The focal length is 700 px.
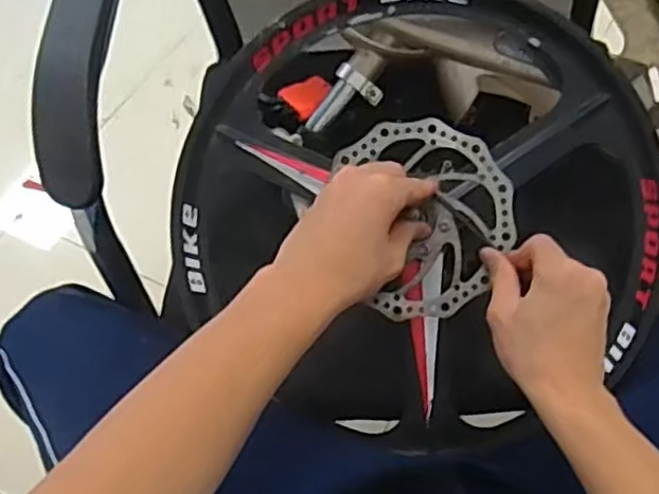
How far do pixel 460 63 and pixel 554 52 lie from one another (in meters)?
0.088

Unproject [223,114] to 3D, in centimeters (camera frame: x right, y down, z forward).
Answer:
(-8.6, -10.9, 62.2)

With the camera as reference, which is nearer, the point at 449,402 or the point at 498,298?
the point at 498,298

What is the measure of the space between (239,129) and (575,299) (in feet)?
1.101

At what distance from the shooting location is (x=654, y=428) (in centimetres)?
50.4

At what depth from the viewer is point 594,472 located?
381 mm

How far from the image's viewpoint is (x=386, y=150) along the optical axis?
1.812 feet

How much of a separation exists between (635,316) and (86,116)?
0.453m

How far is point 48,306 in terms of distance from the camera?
0.661m

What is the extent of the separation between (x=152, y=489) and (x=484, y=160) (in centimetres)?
34.5

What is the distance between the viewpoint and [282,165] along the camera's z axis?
618 millimetres

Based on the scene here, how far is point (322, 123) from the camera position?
0.685 metres

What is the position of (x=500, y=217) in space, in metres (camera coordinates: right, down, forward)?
(0.134, -0.021, 0.531)

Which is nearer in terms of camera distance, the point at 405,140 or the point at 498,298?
the point at 498,298

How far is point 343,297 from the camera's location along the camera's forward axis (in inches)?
16.86

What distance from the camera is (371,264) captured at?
0.444 metres

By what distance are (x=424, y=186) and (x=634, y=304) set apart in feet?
0.706

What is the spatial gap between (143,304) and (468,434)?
0.318 m

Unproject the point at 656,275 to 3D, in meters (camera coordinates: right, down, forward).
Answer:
(0.269, 0.024, 0.545)

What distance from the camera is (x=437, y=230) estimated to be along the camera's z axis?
0.540 m
